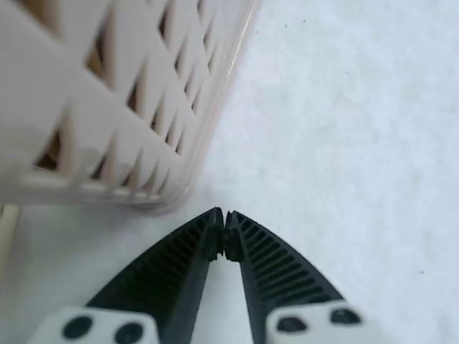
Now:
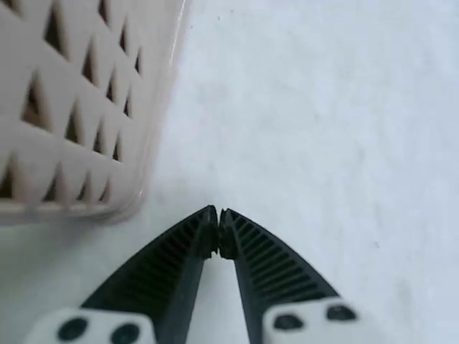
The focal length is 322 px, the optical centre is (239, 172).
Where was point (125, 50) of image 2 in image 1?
[205, 43]
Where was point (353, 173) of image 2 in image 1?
[397, 194]
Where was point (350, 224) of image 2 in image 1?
[388, 245]
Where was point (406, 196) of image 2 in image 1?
[447, 224]
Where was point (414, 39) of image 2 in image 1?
out of view
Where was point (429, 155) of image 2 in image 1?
out of view
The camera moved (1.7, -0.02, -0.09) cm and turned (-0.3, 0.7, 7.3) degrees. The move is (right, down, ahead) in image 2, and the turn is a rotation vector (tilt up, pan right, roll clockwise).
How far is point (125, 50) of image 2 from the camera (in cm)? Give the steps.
Same point in image 1: (205, 43)
Lens distortion: small
With the camera's turn undone = (205, 43) rotated by (0.3, -0.7, -7.3) degrees = (185, 46)
Shift in x = 185 - 125 = 60 px
Pixels from centre = 185 - 239 = -54 px
Depth = (focal length * move right - pixels from centre * move ahead) / shift = (322 * 1.7 - (-54) * (-0.09)) / 60 = (547.4 - 4.86) / 60 = 542.54 / 60 = 9.0 cm
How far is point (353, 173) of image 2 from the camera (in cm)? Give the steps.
Same point in image 1: (397, 194)
Lens distortion: small
With the camera's turn undone = (397, 194) rotated by (0.3, -0.7, -7.3) degrees = (394, 172)
Shift in x = 394 - 353 = 41 px
Pixels from centre = 394 - 239 = 155 px
Depth = (focal length * move right - pixels from centre * move ahead) / shift = (322 * 1.7 - 155 * (-0.09)) / 41 = (547.4 - (-13.95)) / 41 = 561.35 / 41 = 13.7 cm
